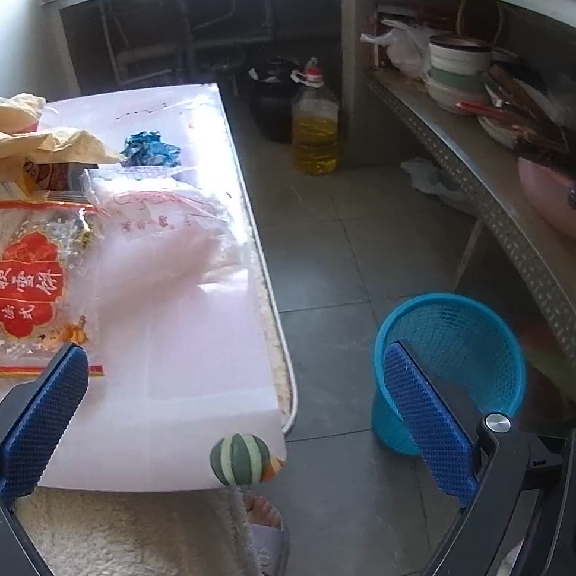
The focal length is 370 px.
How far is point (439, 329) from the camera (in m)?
0.561
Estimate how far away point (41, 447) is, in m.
0.071
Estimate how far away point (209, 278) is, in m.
0.262
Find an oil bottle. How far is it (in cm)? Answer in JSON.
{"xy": [315, 107], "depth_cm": 106.2}
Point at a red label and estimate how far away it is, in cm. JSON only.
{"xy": [25, 284], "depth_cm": 22.0}
